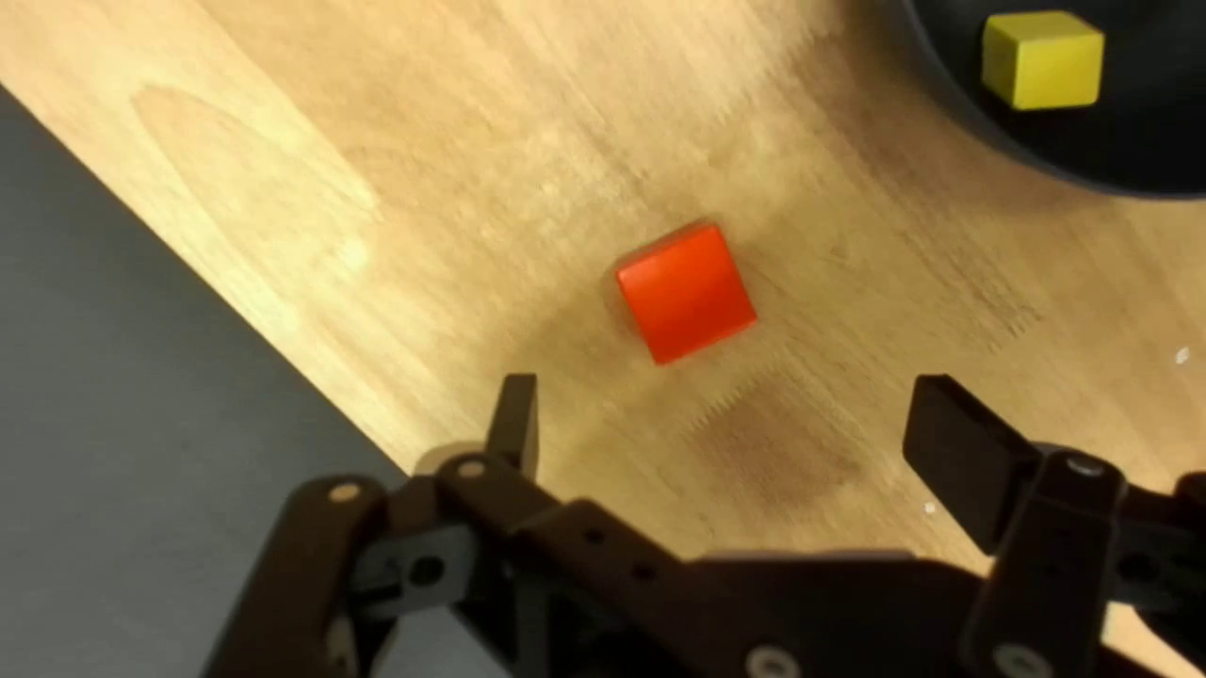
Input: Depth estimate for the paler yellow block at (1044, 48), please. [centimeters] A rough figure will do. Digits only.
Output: 21
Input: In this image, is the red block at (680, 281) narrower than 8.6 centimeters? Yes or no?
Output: Yes
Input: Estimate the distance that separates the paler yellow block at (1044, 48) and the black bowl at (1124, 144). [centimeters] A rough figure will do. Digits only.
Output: 4
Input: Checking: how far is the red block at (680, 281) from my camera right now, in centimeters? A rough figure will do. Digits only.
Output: 22
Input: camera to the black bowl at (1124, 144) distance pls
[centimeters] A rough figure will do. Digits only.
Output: 21
